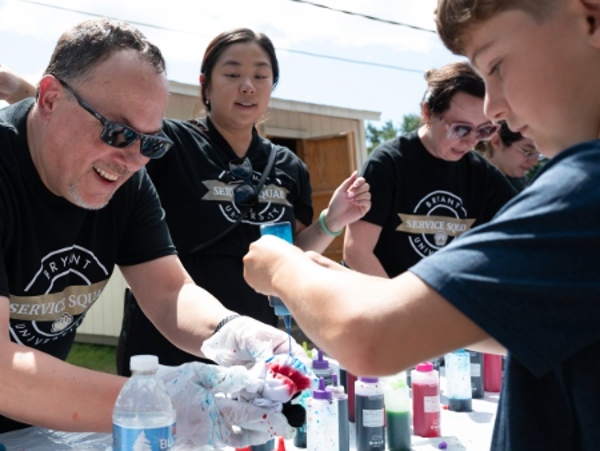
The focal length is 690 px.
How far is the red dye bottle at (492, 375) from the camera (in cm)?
275.0
